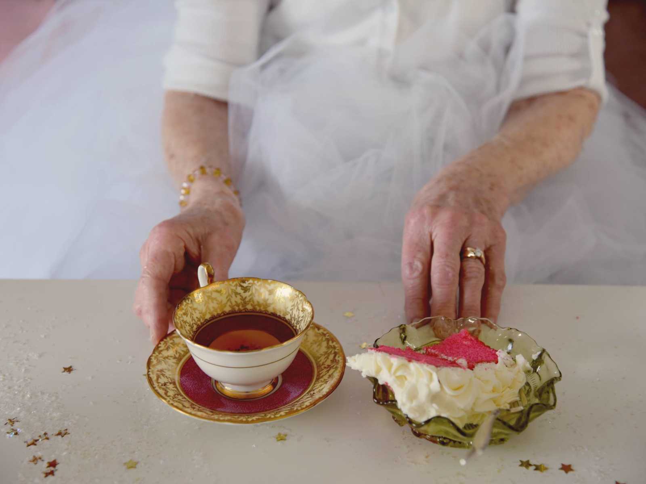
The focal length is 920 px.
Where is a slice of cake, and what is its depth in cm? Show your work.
Position in the image: (447, 377)
Opposite edges: (350, 367), (523, 384)
Size in pixels = sqrt((523 - 350)^2 + (384 - 367)^2) = 174 px
True size ≈ 11.5 cm
Distance = focal length * true size / size in pixels = 920 * 11.5 / 174 = 60.8 cm
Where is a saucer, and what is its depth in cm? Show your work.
Position in the image: (267, 408)
Opposite edges: (150, 386), (342, 377)
Size in pixels = sqrt((342 - 150)^2 + (386 - 377)^2) = 192 px
True size ≈ 13.7 cm
Distance = focal length * true size / size in pixels = 920 * 13.7 / 192 = 65.6 cm
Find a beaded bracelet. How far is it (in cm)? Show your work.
Position in the image: (205, 172)
Opposite edges: (181, 186), (231, 179)
Size in pixels = sqrt((231 - 181)^2 + (186 - 179)^2) = 50 px
True size ≈ 5.4 cm
Distance = focal length * true size / size in pixels = 920 * 5.4 / 50 = 99.4 cm
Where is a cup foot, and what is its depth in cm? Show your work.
Position in the image: (247, 393)
Opposite edges: (216, 389), (277, 387)
Size in pixels = sqrt((277 - 216)^2 + (389 - 387)^2) = 61 px
True size ≈ 4.3 cm
Distance = focal length * true size / size in pixels = 920 * 4.3 / 61 = 64.9 cm
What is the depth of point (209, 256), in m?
0.824
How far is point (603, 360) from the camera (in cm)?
73.7
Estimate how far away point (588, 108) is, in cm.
110.4
